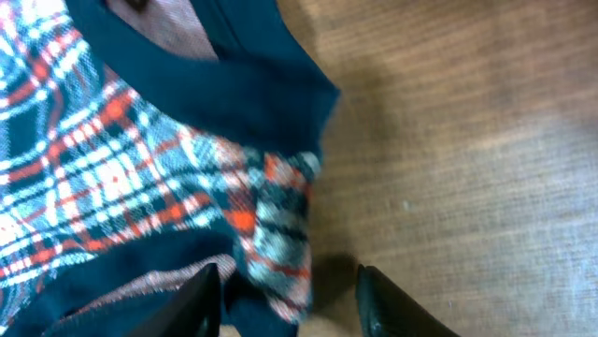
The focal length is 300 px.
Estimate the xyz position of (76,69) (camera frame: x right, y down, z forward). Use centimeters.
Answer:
(-7.7, -3.4, 10.5)

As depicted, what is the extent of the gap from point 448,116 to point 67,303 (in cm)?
17.1

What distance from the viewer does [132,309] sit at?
12.5 centimetres

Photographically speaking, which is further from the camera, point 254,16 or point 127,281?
point 127,281

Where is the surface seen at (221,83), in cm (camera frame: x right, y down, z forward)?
(-2.1, -2.3, 8.5)

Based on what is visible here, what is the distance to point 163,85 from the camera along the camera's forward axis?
0.088m

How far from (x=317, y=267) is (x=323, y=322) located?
0.069 feet

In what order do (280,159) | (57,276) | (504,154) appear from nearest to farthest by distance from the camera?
1. (280,159)
2. (504,154)
3. (57,276)

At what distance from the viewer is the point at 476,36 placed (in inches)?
3.40

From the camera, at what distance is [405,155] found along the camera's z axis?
0.095 metres

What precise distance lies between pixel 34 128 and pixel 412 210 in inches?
5.86

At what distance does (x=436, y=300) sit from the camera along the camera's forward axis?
9.8cm

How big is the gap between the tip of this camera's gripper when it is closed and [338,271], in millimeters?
19

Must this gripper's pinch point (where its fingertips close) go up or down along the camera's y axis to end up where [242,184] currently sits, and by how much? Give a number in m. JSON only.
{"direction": "up", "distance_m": 0.031}

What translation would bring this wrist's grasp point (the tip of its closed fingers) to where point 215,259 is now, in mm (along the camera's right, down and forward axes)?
(-30, 0, 18)

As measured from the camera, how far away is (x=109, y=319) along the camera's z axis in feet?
0.420

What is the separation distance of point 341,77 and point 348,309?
0.261ft

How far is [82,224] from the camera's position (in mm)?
114

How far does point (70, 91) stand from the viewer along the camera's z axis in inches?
4.33

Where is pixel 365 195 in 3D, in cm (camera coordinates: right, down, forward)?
(2.3, 0.9, 10.0)

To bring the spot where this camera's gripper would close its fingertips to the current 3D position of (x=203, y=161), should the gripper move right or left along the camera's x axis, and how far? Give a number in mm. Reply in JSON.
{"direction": "left", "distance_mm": 21}

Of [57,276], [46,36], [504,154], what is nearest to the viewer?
[504,154]

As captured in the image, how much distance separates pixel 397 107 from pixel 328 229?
0.153 feet

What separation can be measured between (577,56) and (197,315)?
11.7cm

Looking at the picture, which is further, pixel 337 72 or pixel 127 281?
pixel 127 281

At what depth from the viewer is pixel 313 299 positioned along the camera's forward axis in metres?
0.110

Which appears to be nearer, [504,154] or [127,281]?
[504,154]
